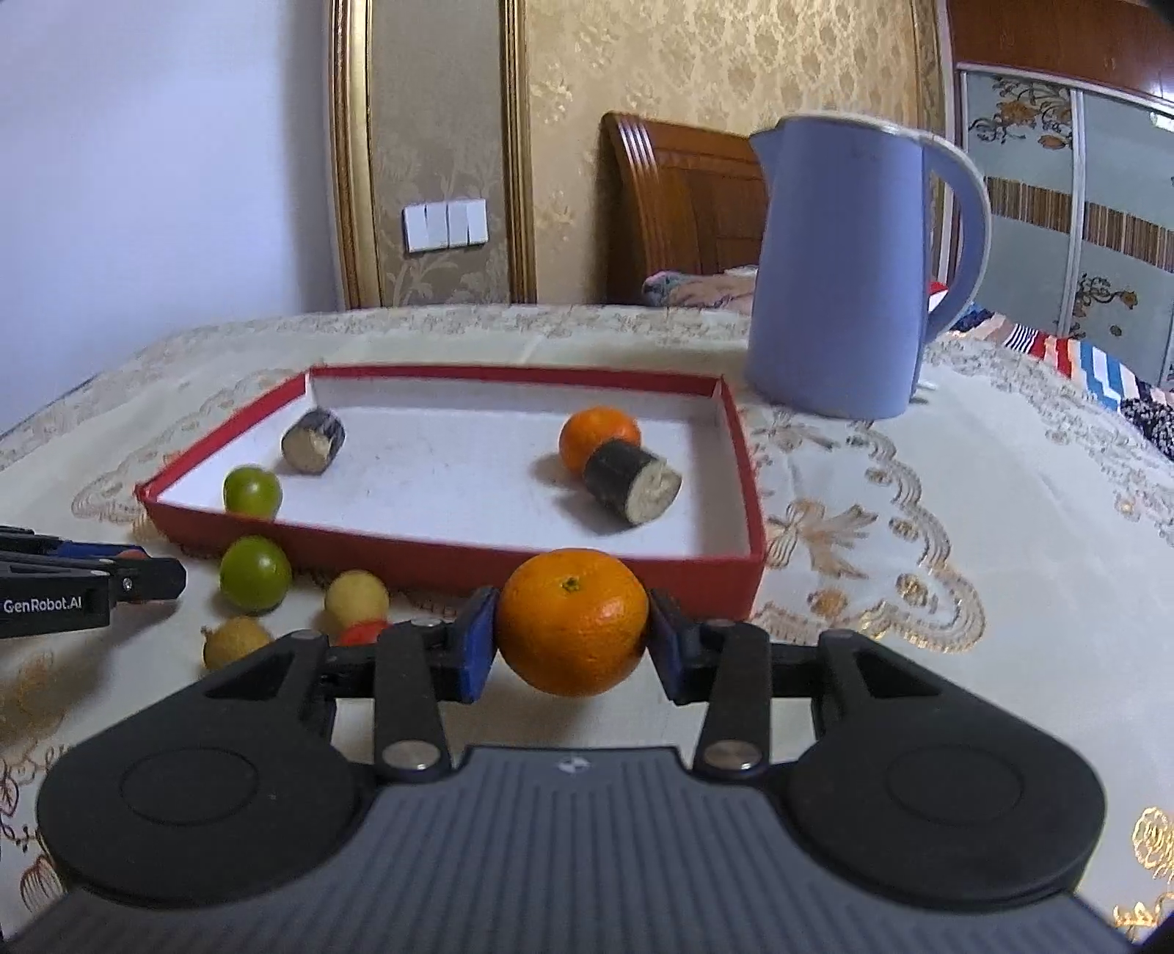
If the green tomato at (254, 568) were shoved sideways into the large orange at (572, 610), which side of the green tomato at (254, 568) would take the hit, left or right, as the camera sees it? Answer in JSON. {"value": "right"}
If the green tomato at (254, 568) were moved to the other side of the large orange at (572, 610), which way would it travel in the picture, left or right? Answer in JSON. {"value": "right"}
Moving at the same steady speed straight from the camera, which could the gripper reach first, the large orange at (572, 610) or the green tomato at (254, 568)? Answer in JSON. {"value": "the large orange"}
